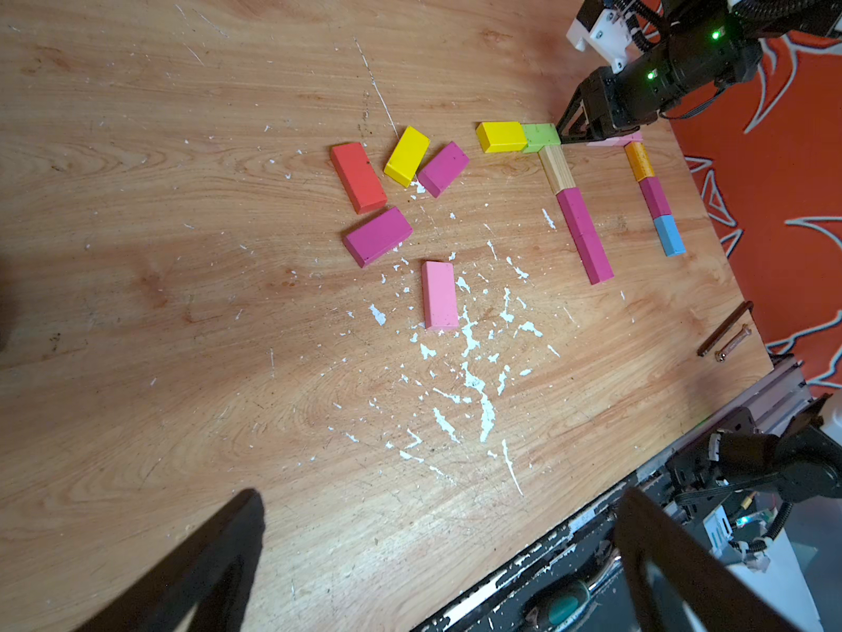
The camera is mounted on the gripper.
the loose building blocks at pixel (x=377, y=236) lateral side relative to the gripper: Left.
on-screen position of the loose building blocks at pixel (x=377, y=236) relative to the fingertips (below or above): Above.
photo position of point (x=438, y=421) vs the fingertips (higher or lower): Higher.
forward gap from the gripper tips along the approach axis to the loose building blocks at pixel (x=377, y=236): 252 millimeters.
